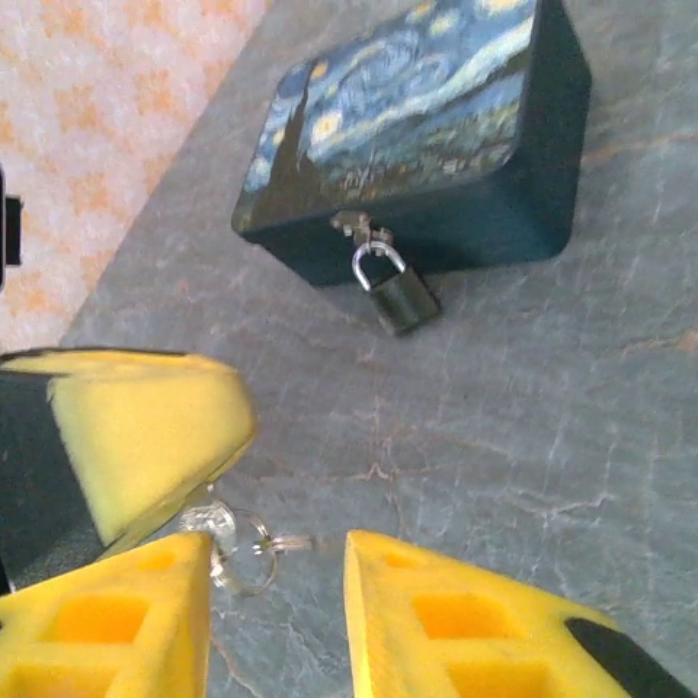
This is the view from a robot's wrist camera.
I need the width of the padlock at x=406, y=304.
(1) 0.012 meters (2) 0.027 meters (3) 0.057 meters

(2)

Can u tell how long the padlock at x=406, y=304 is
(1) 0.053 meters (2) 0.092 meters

(1)

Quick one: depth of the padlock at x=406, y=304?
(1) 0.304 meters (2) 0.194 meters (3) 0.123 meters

(1)

